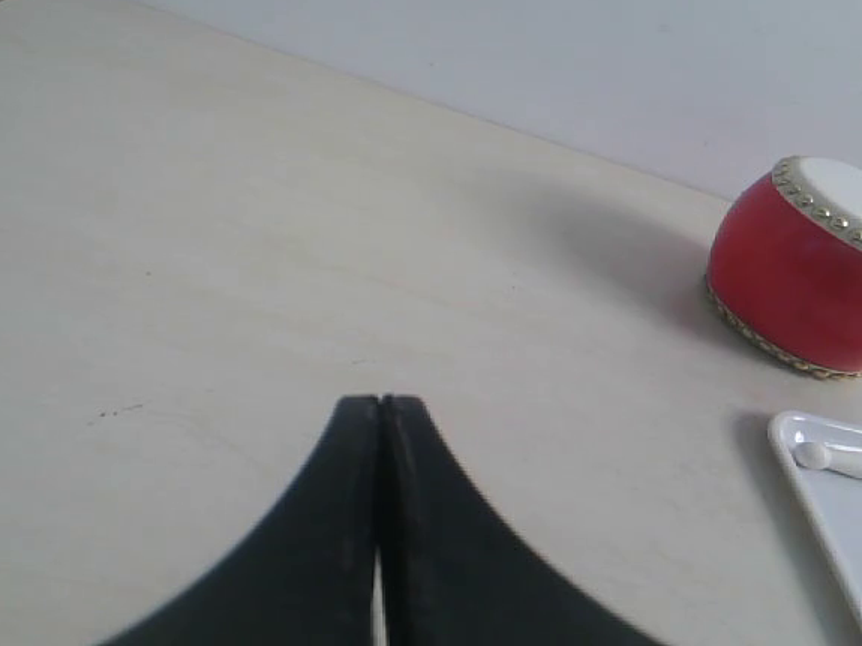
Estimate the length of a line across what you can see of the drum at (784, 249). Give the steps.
Physical span ≈ 13.3 cm
Edges: (784, 159), (784, 361)
Span in the image = 361 - 159 = 202 px
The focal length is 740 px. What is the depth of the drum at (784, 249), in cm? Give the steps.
Distance from the camera = focal length · physical span / span in the image = 740 · 13.3 / 202 = 48.7 cm
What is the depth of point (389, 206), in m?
0.508
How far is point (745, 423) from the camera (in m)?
0.430
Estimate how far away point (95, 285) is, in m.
0.371
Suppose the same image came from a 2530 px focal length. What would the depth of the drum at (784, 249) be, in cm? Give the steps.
Distance from the camera = focal length · physical span / span in the image = 2530 · 13.3 / 202 = 166.6 cm
